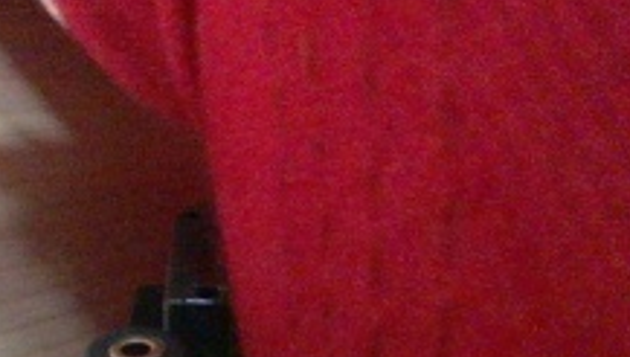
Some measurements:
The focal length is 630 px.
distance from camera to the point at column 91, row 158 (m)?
Somewhere near 0.128 m.
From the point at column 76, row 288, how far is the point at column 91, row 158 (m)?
The distance is about 0.030 m.
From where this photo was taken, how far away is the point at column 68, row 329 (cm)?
10.7 cm, roughly.
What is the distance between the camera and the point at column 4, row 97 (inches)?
4.7 in or so.
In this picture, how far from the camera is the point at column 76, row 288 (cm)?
It's about 11.2 cm away.
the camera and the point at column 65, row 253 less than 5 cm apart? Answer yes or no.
no
